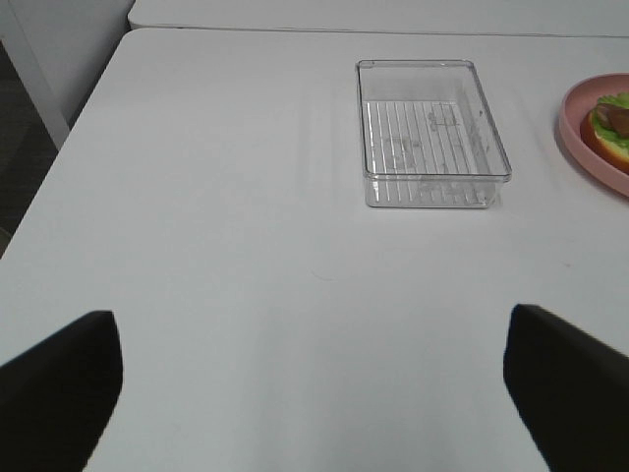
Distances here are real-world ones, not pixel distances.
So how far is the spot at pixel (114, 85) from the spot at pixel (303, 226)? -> Best guess: 0.329 m.
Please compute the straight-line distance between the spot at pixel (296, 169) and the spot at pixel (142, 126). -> Roughly 0.190 m in a straight line.
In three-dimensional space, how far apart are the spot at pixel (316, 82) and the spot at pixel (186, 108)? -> My estimate is 0.166 m.
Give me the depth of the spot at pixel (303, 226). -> Estimated at 0.462 m.
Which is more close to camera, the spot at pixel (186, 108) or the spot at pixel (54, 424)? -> The spot at pixel (54, 424) is closer.
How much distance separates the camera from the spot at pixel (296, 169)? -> About 0.513 m from the camera.
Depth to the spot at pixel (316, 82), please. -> 0.617 m or so.
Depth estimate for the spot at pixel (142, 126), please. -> Maybe 0.557 m.
